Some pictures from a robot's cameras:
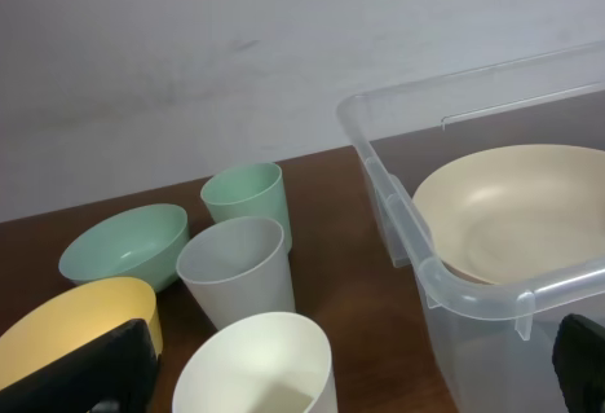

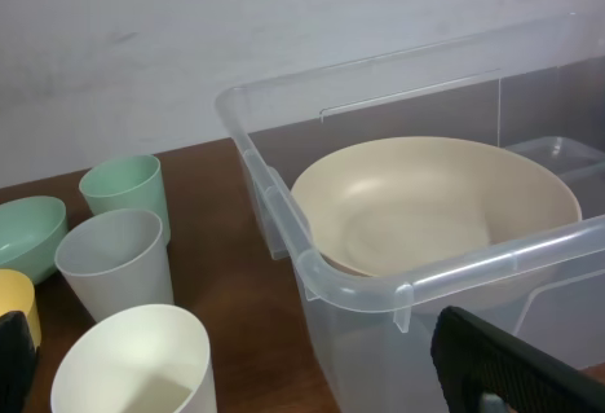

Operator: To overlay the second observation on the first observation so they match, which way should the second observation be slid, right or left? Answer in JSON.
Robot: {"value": "right"}
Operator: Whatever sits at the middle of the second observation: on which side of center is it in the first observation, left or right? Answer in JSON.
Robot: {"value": "right"}
